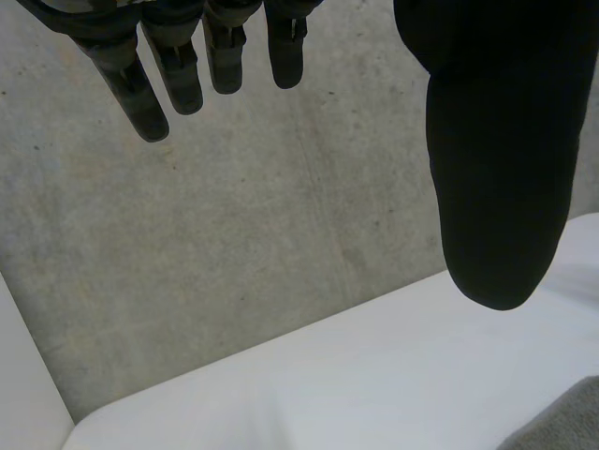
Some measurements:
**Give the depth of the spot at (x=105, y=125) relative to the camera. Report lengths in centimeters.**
About 62.0 centimeters from the camera.

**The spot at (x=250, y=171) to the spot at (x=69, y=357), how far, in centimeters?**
Estimated: 46.9 centimeters.

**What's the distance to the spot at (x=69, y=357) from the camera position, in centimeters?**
Roughly 65.5 centimeters from the viewpoint.

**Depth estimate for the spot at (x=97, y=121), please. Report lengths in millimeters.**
I'd estimate 616 millimeters.

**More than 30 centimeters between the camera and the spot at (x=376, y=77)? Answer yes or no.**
Yes

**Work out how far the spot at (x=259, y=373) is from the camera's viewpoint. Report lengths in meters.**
Depth: 0.633 meters.

